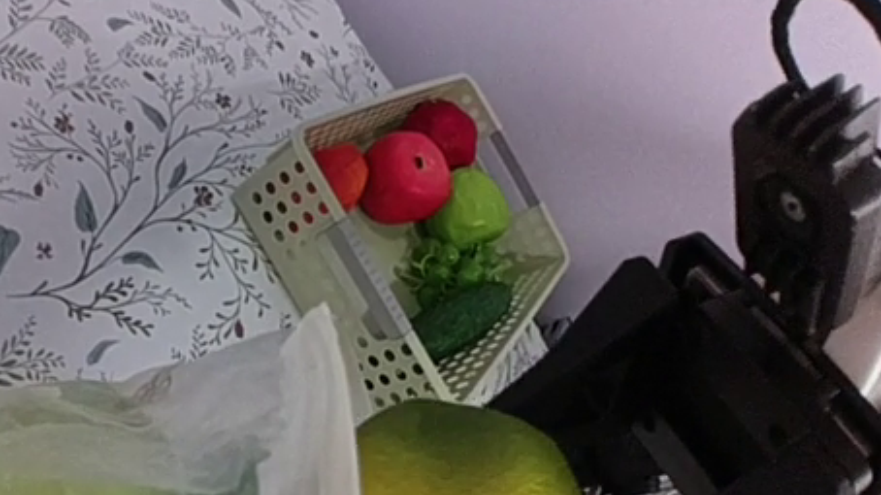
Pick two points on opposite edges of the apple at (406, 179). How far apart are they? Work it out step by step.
Actual size ≈ 7.1 cm
Opposite edges: (406, 132), (406, 222)
Size in the image = 222 − 132 = 90 px
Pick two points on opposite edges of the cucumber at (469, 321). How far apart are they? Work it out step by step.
Actual size ≈ 4.0 cm
Opposite edges: (453, 293), (480, 338)
Size in the image = √((480 − 453)² + (338 − 293)²) = 52 px
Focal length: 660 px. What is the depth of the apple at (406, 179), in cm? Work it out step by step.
Depth = focal length × actual size ÷ size in the image = 660 × 7.1 ÷ 90 = 52.1 cm
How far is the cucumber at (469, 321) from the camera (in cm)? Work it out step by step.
Depth = focal length × actual size ÷ size in the image = 660 × 4.0 ÷ 52 = 50.8 cm
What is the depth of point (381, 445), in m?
0.148
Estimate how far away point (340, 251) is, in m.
0.396
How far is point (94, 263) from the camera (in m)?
0.352
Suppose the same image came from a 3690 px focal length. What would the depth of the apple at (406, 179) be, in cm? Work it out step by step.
Depth = focal length × actual size ÷ size in the image = 3690 × 7.1 ÷ 90 = 291.1 cm
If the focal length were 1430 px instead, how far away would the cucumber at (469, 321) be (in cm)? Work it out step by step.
Depth = focal length × actual size ÷ size in the image = 1430 × 4.0 ÷ 52 = 110.0 cm
